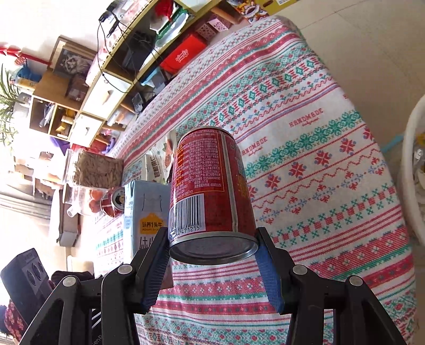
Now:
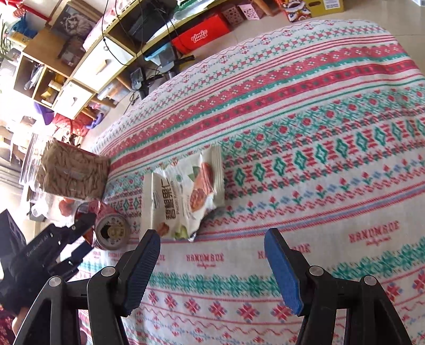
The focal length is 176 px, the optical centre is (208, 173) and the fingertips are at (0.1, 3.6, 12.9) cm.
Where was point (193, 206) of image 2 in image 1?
[166, 164]
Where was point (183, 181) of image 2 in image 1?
[161, 153]
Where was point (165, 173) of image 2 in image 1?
[151, 152]
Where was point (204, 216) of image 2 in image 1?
[171, 168]
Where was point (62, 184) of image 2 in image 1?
[92, 179]
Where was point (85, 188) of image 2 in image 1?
[108, 180]
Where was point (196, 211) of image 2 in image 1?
[167, 167]
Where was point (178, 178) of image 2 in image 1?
[158, 153]
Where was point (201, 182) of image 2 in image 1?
[168, 150]
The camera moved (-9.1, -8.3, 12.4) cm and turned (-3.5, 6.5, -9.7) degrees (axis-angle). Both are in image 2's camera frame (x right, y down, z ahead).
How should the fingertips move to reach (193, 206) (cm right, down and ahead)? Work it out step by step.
Match in image 1: (166, 164)
Lens distortion: small
Corrected for the turn = (166, 164) rotated by (3.5, -6.5, 9.7) degrees = (147, 144)
Shift in y = 144 − 206 = -62 px
Pixels from centre = 144 − 173 = -29 px
Depth = (focal length × move down − pixels from centre × move ahead) ÷ shift = (176 × (-8.3) − (-29) × 12.4) ÷ (-62) = (-1460.8 − (-359.6)) ÷ (-62) = -1101.2 ÷ (-62) = 17.8 cm
Right of the camera = (x − centre x) × depth ÷ focal length = (193 − 208) × 17.8 ÷ 176 = -1.5 cm
Down from the camera = (y − centre y) × depth ÷ focal length = (206 − 173) × 17.8 ÷ 176 = 3.3 cm
From the fingertips = (right, down, depth) − fingertips = (-1.5, 3.3, 17.8) − (0.1, 3.6, 12.9) = (-1.6, -0.3, 4.9) cm
If I closed now, would that point be between the fingertips? no
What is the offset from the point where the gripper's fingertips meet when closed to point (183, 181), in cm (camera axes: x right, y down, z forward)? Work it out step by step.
Match in image 1: (161, 153)
Lens distortion: small
Corrected for the turn = (161, 153) rotated by (3.5, -6.5, 9.7) degrees = (144, 131)
Shift in y = 131 − 181 = -50 px
Pixels from centre = 131 − 173 = -42 px
Depth = (focal length × move down − pixels from centre × move ahead) ÷ shift = (176 × (-8.3) − (-42) × 12.4) ÷ (-50) = (-1460.8 − (-520.8)) ÷ (-50) = -940 ÷ (-50) = 18.8 cm
Right of the camera = (x − centre x) × depth ÷ focal length = (183 − 208) × 18.8 ÷ 176 = -2.7 cm
Down from the camera = (y − centre y) × depth ÷ focal length = (181 − 173) × 18.8 ÷ 176 = 0.9 cm
From the fingertips = (right, down, depth) − fingertips = (-2.7, 0.9, 18.8) − (0.1, 3.6, 12.9) = (-2.8, -2.7, 5.9) cm
If I closed now, would that point be between the fingertips? no
